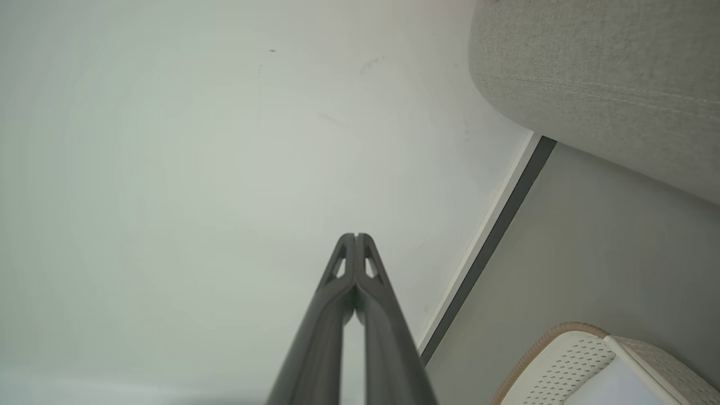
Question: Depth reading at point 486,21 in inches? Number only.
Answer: 11.6

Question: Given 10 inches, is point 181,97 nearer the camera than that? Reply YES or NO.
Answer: NO

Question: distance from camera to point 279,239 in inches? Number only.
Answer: 24.7

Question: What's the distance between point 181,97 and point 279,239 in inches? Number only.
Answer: 13.0

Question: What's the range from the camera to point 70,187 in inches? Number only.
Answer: 20.4

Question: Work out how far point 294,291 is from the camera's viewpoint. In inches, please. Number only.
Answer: 27.7

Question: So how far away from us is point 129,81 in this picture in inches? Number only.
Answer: 17.6

